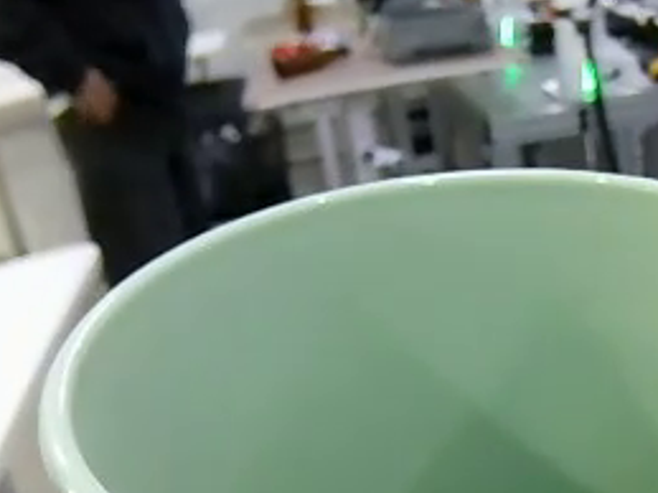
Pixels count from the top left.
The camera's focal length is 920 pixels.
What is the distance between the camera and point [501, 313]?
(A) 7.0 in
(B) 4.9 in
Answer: B
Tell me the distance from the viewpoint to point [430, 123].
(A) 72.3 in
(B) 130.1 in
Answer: B
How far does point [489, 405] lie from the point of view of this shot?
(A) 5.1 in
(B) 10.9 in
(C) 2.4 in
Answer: A
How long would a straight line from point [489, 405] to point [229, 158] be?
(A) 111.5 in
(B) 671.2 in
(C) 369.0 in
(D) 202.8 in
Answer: A
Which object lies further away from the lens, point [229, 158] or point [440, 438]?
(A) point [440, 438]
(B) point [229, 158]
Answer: B
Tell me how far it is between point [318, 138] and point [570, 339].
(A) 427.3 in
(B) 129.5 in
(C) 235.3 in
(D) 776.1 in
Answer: B
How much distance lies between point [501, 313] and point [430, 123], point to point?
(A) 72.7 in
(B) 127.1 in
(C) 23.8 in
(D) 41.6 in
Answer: B
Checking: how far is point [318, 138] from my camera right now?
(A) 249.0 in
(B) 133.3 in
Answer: B
